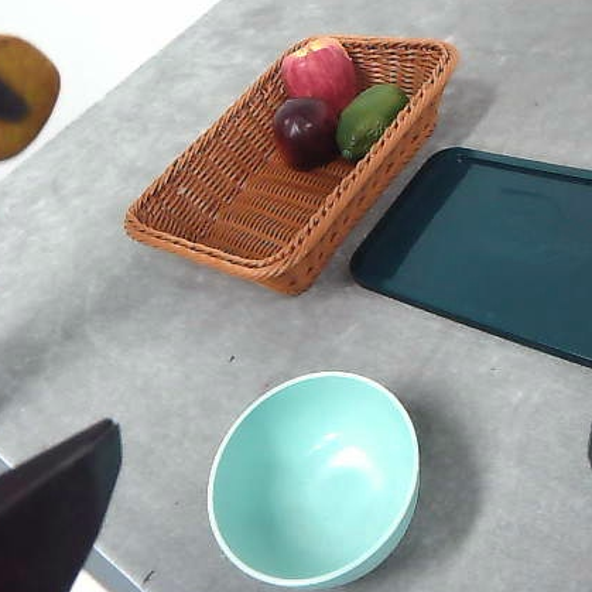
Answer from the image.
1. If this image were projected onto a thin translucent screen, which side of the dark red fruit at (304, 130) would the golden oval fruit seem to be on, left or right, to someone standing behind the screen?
right
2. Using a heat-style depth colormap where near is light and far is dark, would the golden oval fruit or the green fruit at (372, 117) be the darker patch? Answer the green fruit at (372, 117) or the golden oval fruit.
the green fruit
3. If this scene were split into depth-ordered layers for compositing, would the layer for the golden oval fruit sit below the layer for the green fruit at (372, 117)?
no
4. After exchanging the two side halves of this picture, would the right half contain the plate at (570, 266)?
no
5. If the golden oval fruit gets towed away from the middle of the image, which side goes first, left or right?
left
